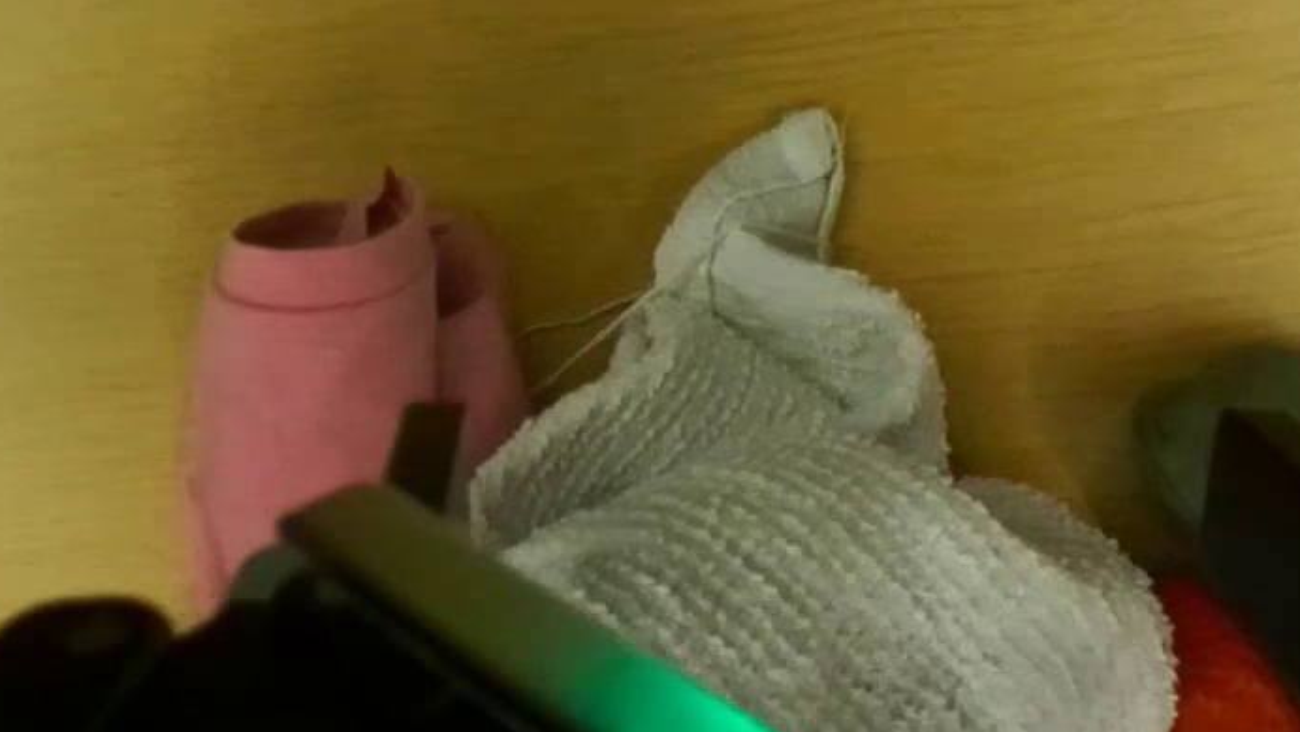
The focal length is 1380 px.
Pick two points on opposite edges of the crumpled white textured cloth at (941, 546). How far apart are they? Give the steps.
Real span ≈ 13.2 cm
Edge pixels: (633, 313), (1172, 722)
Span in the image = sqrt((1172 - 633)^2 + (722 - 313)^2) = 677 px
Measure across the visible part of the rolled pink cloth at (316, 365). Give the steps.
Real span ≈ 7.8 cm
Edge pixels: (188, 435), (497, 268)
Span in the image = sqrt((497 - 188)^2 + (435 - 268)^2) = 351 px
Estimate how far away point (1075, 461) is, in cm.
31.2
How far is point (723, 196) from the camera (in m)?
0.301
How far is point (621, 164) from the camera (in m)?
0.318
